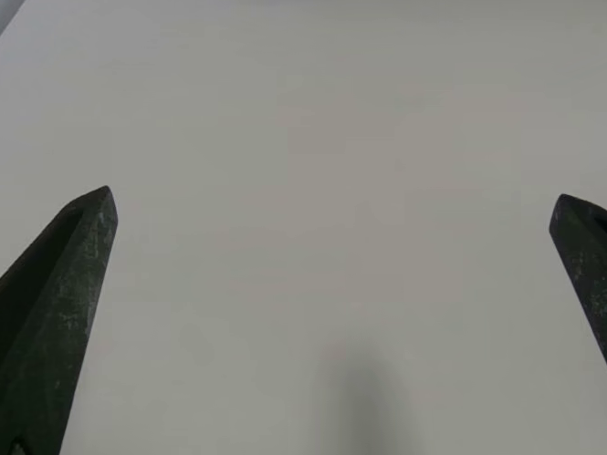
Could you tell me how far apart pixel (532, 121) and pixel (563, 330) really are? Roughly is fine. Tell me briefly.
I get 122 mm.
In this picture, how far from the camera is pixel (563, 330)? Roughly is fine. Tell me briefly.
209 mm from the camera.
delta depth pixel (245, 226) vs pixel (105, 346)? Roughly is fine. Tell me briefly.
Pixel (245, 226) sits 37 mm further back.
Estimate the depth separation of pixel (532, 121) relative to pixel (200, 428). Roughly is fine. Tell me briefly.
Approximately 93 mm.
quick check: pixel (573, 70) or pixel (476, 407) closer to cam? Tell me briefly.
Pixel (476, 407) is closer.
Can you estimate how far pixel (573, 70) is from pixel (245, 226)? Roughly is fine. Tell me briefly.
Close to 196 mm.
